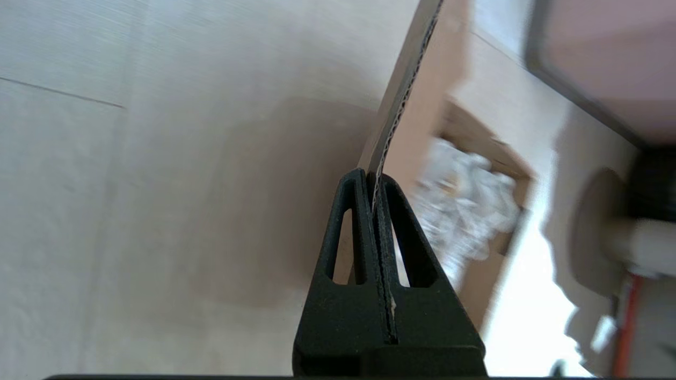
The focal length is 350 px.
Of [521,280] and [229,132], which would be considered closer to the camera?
[229,132]

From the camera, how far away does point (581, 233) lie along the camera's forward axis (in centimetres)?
106.9

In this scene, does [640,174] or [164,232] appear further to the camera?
[640,174]

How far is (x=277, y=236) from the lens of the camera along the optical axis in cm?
53.0

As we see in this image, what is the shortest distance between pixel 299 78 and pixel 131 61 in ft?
0.730

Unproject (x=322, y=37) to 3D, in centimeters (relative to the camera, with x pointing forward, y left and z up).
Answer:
(54.8, 2.4, 23.7)

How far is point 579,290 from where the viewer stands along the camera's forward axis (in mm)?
1096

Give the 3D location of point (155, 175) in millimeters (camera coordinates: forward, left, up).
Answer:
(439, 230, 18)

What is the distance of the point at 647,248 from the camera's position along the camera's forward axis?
3.580ft

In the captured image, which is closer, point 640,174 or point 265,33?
point 265,33

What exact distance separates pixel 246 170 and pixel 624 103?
1.042m

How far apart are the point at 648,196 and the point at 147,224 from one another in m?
1.484

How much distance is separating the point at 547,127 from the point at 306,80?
0.713 metres

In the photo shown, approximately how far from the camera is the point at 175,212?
454mm

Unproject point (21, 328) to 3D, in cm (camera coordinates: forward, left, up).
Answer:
(38.3, 35.4, -15.5)

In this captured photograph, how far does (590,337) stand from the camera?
1168mm

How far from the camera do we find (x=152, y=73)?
1.406 ft

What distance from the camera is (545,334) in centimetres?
100.2

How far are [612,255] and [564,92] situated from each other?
647mm

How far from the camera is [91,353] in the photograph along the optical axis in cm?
41.9

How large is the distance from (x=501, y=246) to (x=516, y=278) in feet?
1.058
